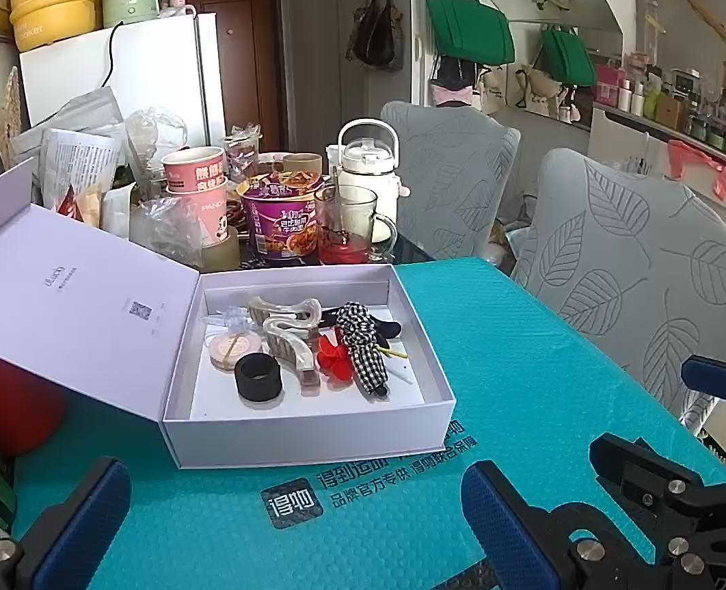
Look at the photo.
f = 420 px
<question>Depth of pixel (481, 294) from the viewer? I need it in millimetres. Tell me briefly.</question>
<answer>About 537mm from the camera.</answer>
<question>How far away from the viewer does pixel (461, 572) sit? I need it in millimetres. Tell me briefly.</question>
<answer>Estimated at 236mm.</answer>
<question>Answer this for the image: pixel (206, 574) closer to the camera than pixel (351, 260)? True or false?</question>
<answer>true</answer>
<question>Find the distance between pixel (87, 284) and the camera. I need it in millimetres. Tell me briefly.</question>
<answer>315mm.</answer>
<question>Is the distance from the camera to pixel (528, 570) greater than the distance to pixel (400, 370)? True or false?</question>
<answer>false</answer>
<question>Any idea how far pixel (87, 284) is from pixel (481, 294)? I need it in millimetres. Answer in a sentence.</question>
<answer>I get 456mm.</answer>
